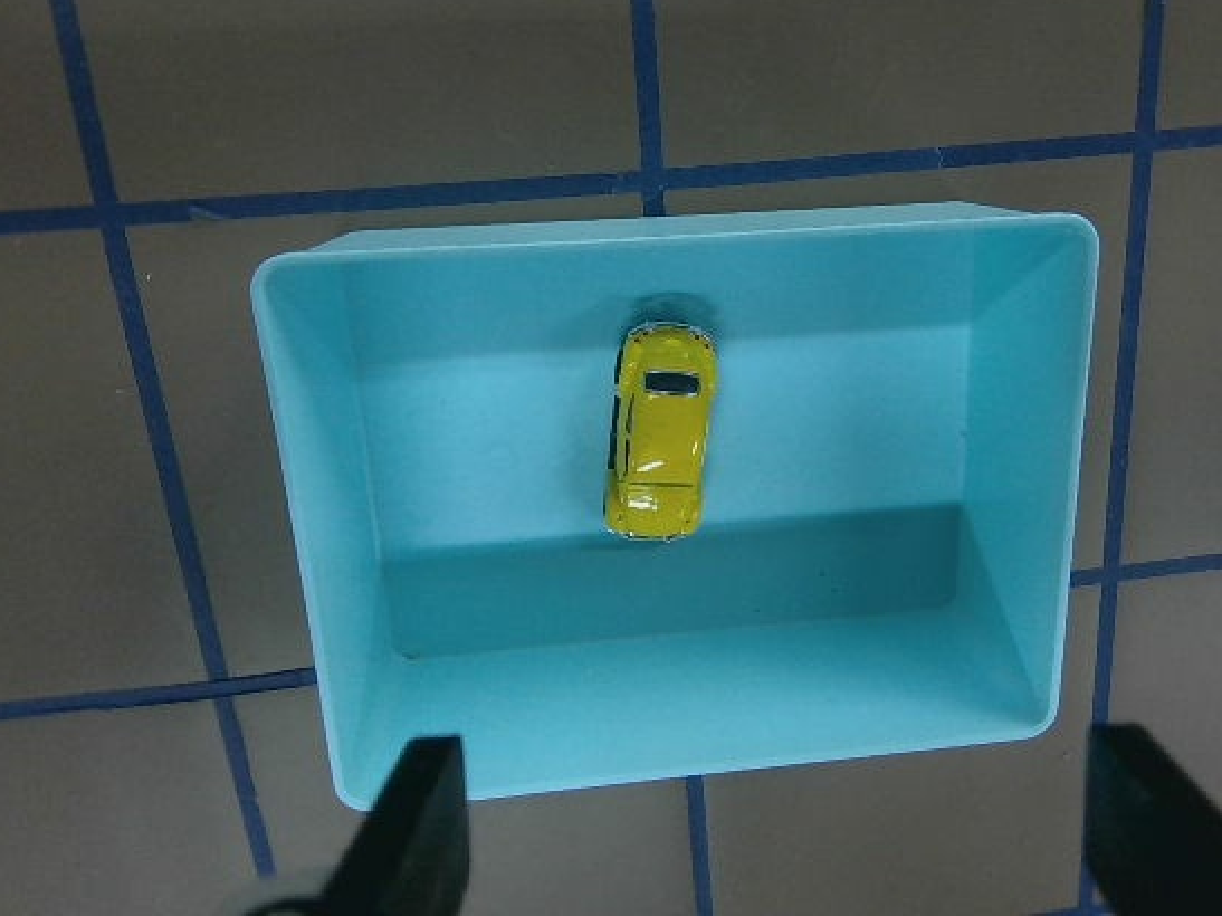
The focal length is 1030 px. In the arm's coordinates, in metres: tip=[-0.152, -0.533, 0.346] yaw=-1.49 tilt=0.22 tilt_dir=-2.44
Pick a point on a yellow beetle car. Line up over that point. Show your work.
Yellow beetle car: at (666, 378)
Where the gripper would land: (625, 310)
Offset right in the image: about 0.016 m
Offset up in the image: about -0.026 m
Image right, in the arm's axes = (cos(yaw), sin(yaw)) = (cos(-1.49), sin(-1.49)) = (0.081, -0.997)
Image up, in the arm's axes = (-sin(yaw), cos(yaw)) = (0.997, 0.081)
Move = offset right * image right + offset up * image up = 0.016 * (0.081, -0.997) + (-0.026) * (0.997, 0.081) = (-0.025, -0.018) m
Target = tip + move = (-0.152, -0.533) + (-0.025, -0.018) = (-0.177, -0.551) m
Distance to move = sqrt((-0.025)^2 + (-0.018)^2) = 0.031 m
Lined up before moving (within 0.02 m)? 0.031 >= 0.02, so no
